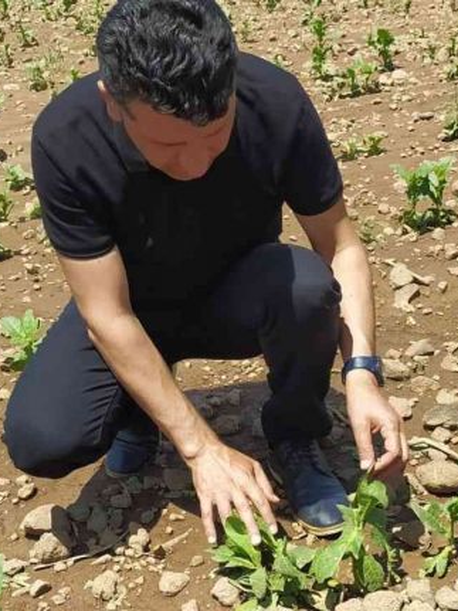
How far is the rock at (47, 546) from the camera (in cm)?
312.3
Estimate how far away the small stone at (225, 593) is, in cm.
285.2
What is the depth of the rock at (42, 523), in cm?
324.2
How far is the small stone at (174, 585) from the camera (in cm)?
293.8
